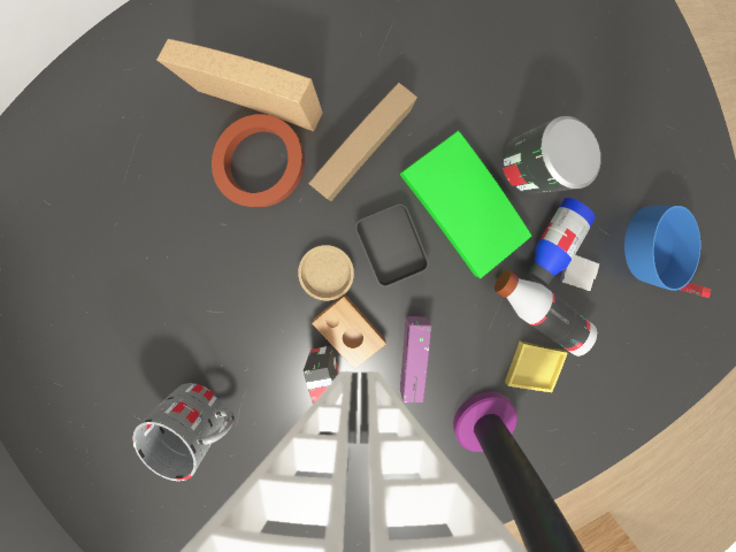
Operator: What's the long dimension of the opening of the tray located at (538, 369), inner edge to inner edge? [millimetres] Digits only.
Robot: 67
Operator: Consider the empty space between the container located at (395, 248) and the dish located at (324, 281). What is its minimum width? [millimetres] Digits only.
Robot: 18
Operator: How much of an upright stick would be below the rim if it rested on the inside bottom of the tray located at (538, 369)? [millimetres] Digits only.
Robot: 9
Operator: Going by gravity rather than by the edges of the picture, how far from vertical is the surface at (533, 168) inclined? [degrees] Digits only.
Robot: 0
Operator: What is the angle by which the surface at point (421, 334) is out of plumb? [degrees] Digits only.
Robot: 90
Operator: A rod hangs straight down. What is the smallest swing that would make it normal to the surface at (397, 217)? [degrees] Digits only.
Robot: 0
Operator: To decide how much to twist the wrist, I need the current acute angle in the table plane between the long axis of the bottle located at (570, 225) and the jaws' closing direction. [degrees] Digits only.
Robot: 58
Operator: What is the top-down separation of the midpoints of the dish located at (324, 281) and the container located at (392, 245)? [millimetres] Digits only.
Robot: 81
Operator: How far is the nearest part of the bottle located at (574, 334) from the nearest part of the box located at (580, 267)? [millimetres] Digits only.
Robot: 24
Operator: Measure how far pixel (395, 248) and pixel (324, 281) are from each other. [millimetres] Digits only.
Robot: 90
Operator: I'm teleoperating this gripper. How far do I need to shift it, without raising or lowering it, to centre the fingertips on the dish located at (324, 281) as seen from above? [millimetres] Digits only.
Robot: 37
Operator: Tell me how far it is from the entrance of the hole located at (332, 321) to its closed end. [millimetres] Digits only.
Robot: 4
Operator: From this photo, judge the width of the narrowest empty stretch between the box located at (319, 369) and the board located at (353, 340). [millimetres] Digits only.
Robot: 5
